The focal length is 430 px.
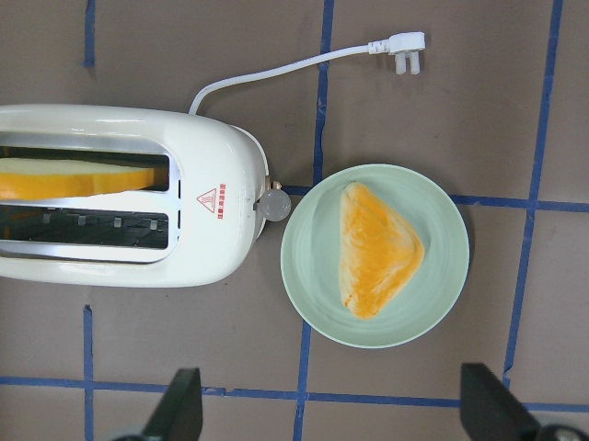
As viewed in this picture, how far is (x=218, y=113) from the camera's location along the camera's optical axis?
44.3 cm

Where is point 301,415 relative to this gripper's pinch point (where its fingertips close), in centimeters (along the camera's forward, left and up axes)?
(33.4, 0.9, -17.1)

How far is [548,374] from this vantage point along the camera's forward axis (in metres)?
0.492

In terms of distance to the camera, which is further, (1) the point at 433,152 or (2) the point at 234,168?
(1) the point at 433,152

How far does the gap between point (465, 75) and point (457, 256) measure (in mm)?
190

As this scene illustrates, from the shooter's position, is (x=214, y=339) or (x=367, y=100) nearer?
(x=367, y=100)

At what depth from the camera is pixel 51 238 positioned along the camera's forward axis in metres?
0.317

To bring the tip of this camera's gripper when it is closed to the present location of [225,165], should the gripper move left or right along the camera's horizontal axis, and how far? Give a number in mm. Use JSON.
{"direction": "left", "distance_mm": 63}

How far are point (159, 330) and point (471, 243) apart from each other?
1.181 feet

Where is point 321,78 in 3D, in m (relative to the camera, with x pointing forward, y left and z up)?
(0.440, -0.023, 0.144)

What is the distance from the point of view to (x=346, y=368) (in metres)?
0.487

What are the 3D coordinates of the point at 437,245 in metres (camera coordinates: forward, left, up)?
(0.458, -0.148, -0.030)

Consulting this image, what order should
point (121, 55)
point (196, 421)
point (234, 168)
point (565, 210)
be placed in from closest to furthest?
point (196, 421), point (234, 168), point (121, 55), point (565, 210)

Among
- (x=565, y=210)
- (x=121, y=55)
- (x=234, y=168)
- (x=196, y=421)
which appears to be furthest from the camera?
(x=565, y=210)

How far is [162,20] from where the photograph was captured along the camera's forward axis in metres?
0.430

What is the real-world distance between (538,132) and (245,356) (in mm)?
403

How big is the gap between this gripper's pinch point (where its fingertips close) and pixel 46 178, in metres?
0.188

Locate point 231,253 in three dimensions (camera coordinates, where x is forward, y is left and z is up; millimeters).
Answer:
(307, 49, -26)

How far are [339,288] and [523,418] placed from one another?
35.7 cm

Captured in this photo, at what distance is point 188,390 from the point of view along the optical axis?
0.129 meters

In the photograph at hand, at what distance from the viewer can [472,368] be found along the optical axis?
13.7cm

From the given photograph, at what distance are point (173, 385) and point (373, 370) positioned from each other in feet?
1.306

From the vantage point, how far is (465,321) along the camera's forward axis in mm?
481

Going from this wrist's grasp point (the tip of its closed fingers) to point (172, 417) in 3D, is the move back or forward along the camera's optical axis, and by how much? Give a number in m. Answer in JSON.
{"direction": "back", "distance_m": 0.047}

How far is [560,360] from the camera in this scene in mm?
490

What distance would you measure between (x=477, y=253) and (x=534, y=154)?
121 mm
